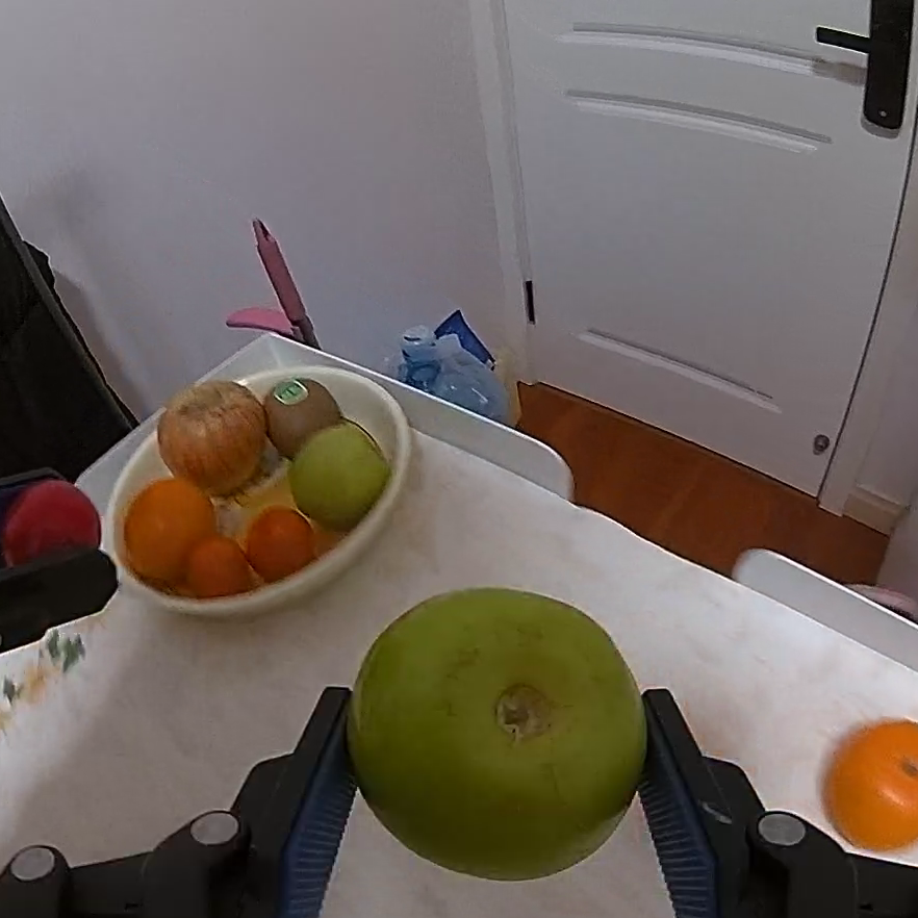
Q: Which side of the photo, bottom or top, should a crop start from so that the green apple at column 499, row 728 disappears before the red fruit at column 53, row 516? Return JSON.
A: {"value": "bottom"}
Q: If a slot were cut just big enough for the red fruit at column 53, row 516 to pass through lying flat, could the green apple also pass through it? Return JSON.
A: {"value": "no"}
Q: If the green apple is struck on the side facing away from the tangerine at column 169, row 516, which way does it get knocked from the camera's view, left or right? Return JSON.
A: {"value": "left"}
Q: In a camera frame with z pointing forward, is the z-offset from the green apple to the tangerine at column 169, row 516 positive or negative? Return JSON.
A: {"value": "positive"}
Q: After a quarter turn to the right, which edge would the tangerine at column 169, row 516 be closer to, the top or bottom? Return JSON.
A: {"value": "top"}
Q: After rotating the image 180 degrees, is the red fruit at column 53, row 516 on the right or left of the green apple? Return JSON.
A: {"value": "right"}
